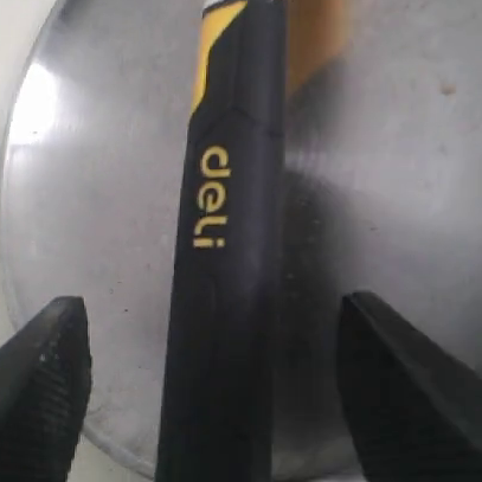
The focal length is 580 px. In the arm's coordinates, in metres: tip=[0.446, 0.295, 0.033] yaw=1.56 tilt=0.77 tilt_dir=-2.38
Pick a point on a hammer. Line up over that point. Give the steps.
Hammer: at (229, 270)
Where the gripper would land: (215, 340)
Error right in the picture: about 0.008 m
Error up in the picture: about 0.013 m
Picture right, in the arm's axes = (cos(yaw), sin(yaw)) = (cos(1.56), sin(1.56)) = (0.011, 1.000)
Picture up, in the arm's axes = (-sin(yaw), cos(yaw)) = (-1.000, 0.011)
Move = error right * picture right + error up * picture up = 0.008 * (0.011, 1.000) + 0.013 * (-1.000, 0.011) = (-0.013, 0.008) m
Target = tip + move = (0.446, 0.295) + (-0.013, 0.008) = (0.433, 0.303) m
Distance to move = sqrt((-0.013)^2 + 0.008^2) = 0.015 m
Lined up to begin with (within 0.02 m)? 0.015 < 0.02, so yes
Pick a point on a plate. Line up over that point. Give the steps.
Plate: at (398, 152)
Where the gripper would land: (215, 340)
Error right in the picture: about 0.020 m
Error up in the picture: about 0.049 m
Picture right, in the arm's axes = (cos(yaw), sin(yaw)) = (cos(1.56), sin(1.56)) = (0.011, 1.000)
Picture up, in the arm's axes = (-sin(yaw), cos(yaw)) = (-1.000, 0.011)
Move = error right * picture right + error up * picture up = 0.020 * (0.011, 1.000) + 0.049 * (-1.000, 0.011) = (-0.049, 0.021) m
Target = tip + move = (0.446, 0.295) + (-0.049, 0.021) = (0.397, 0.316) m
Distance to move = sqrt((-0.049)^2 + 0.021^2) = 0.053 m
Lined up to begin with (within 0.02 m)? 0.053 >= 0.02, so no
